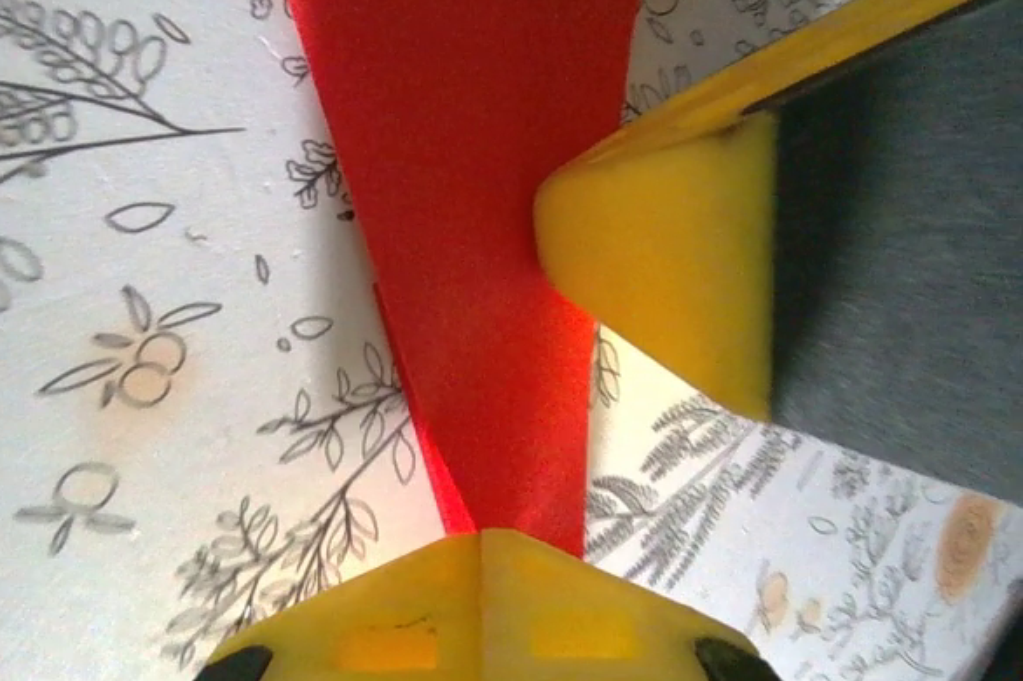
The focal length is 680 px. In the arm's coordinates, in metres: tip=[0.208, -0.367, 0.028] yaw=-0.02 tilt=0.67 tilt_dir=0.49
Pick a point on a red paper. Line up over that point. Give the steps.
Red paper: at (466, 21)
Where the gripper would land: (445, 541)
Error right in the image ≈ 0.004 m
Error up in the image ≈ 0.073 m
Image right, in the arm's axes = (cos(yaw), sin(yaw)) = (cos(-0.02), sin(-0.02)) = (1.000, -0.020)
Image up, in the arm's axes = (-sin(yaw), cos(yaw)) = (0.020, 1.000)
Move = error right · image right + error up · image up = 0.004 · (1.000, -0.020) + 0.073 · (0.020, 1.000) = (0.005, 0.073) m
New position = tip + move = (0.208, -0.367) + (0.005, 0.073) = (0.213, -0.294) m
Length of the move = √(0.005² + 0.073²) = 0.073 m
Lined up to begin with (within 0.02 m)? 0.073 ≥ 0.02, so no
